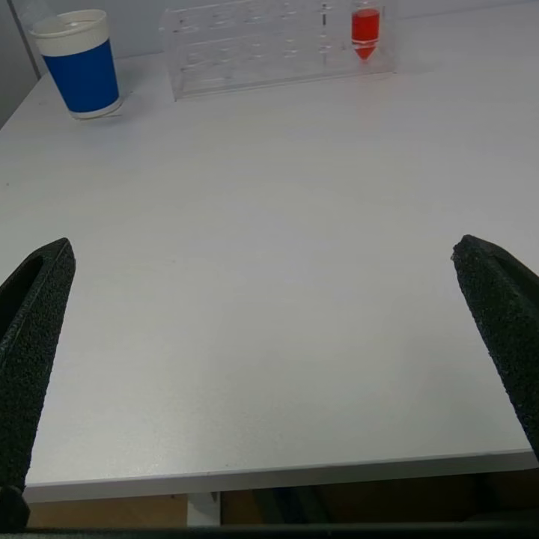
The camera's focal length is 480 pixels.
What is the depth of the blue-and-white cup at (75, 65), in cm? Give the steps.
Actual span ≈ 7.0 cm
Edge pixels: (48, 71), (113, 59)
Span in pixels = √((113 − 48)² + (71 − 59)²) = 66 px
Distance from the camera = focal length × actual span / span in pixels = 480 × 7.0 / 66 = 50.9 cm
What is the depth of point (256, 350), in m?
0.270
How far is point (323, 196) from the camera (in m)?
0.367
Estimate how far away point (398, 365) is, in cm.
24.9
